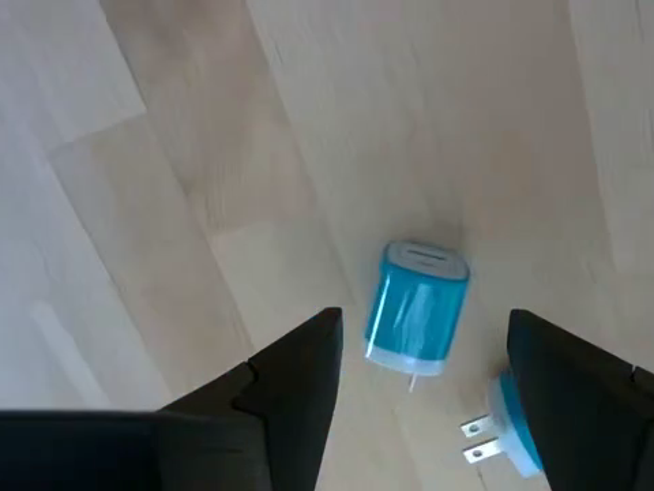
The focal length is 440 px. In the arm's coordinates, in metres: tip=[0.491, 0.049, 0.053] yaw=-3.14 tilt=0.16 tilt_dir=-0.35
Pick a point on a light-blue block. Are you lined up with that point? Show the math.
Light-blue block: at (417, 307)
Going straight down, the gripper lands at: (429, 282)
Gap right in the picture ~ -0.004 m
Gap up in the picture ~ -0.008 m
Picture right, in the arm's axes = (cos(yaw), sin(yaw)) = (cos(-3.14), sin(-3.14)) = (-1.000, -0.002)
Picture up, in the arm's axes = (-sin(yaw), cos(yaw)) = (0.002, -1.000)
Move = gap right * picture right + gap up * picture up = -0.004 * (-1.000, -0.002) + (-0.008) * (0.002, -1.000) = (0.004, 0.008) m
New position = tip + move = (0.491, 0.049) + (0.004, 0.008) = (0.495, 0.057) m
Length of the move = sqrt(0.004**2 + 0.008**2) = 0.009 m
Lined up (within 0.02 m)? 0.009 < 0.02, so yes
